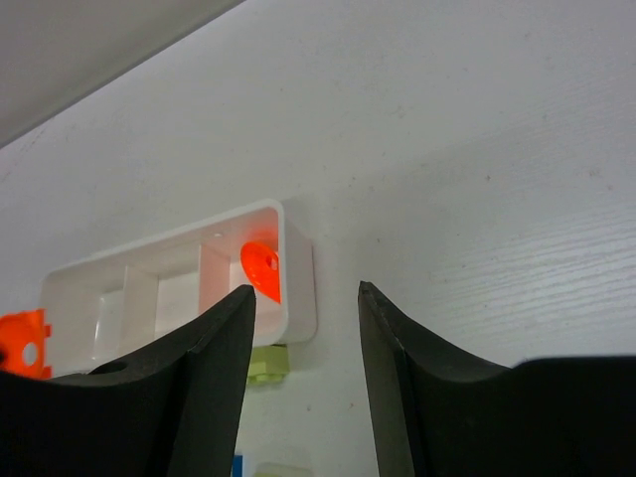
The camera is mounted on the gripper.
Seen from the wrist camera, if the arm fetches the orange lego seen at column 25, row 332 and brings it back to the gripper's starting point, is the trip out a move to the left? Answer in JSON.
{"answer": "yes"}

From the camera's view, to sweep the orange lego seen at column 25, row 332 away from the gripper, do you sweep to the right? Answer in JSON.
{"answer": "no"}

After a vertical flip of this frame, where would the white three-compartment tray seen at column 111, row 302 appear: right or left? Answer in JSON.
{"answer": "left"}

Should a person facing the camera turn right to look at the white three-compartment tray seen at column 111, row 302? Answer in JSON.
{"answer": "yes"}

